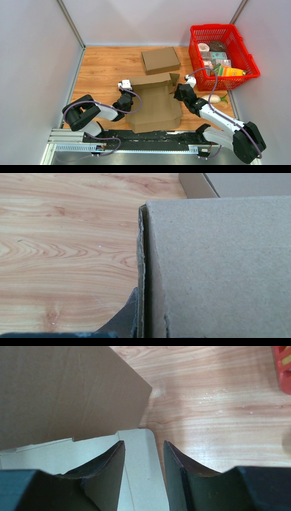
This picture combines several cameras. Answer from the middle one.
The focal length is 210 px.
Could you tell me how far apart the spot at (180, 288) and the spot at (177, 173) really are? Tell me briefly.
Close to 0.40 metres.
How far away from the viewer does the spot at (269, 239) sit? Tell me briefly.
Roughly 0.10 metres from the viewpoint.
Is the spot at (177, 173) in excess of 0.9 metres from the lens? Return a boolean.
false
